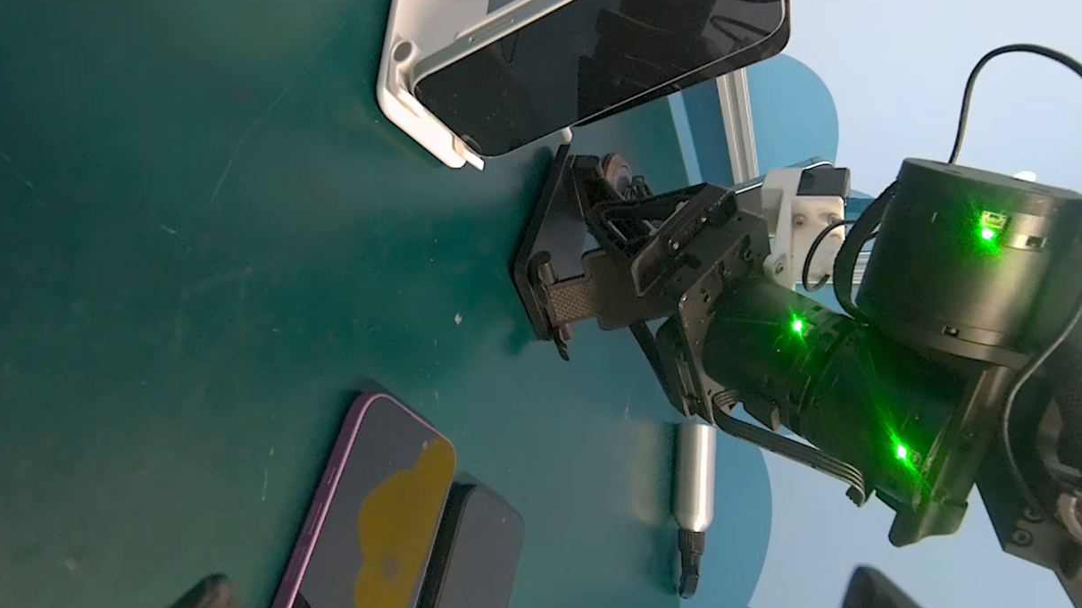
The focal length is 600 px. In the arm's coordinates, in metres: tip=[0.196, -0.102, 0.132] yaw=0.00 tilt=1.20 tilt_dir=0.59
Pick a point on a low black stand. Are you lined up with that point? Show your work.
Low black stand: at (536, 254)
Spot straight below the gripper: (73, 500)
Gap right in the image ≈ 0.228 m
Gap up in the image ≈ 0.070 m
Image right, in the arm's axes = (cos(yaw), sin(yaw)) = (cos(0.00), sin(0.00)) = (1.000, 0.000)
Image up, in the arm's axes = (-sin(yaw), cos(yaw)) = (0.000, 1.000)
Move = gap right × image right + gap up × image up = 0.228 × (1.000, 0.000) + 0.070 × (0.000, 1.000) = (0.228, 0.070) m
New position = tip + move = (0.196, -0.102) + (0.228, 0.070) = (0.424, -0.032) m
Length of the move = √(0.228² + 0.070²) = 0.239 m
Lined up (within 0.02 m)? 0.239 ≥ 0.02, so no
